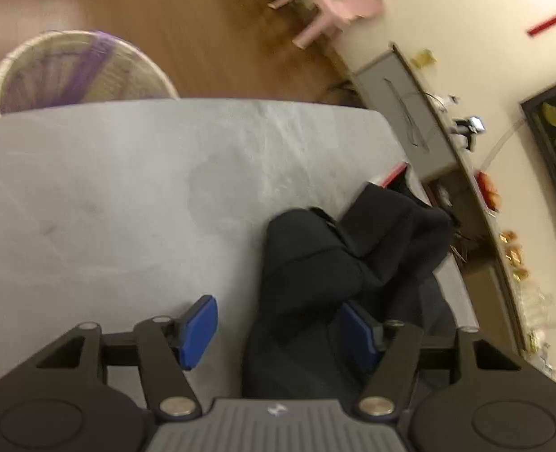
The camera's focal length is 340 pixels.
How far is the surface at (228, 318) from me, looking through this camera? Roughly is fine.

18 cm

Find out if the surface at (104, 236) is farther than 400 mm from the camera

no

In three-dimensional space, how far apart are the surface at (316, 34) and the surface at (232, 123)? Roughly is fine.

169 cm

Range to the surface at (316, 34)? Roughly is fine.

161 cm

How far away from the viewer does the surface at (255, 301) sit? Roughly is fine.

19 cm

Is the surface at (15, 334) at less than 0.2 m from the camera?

yes

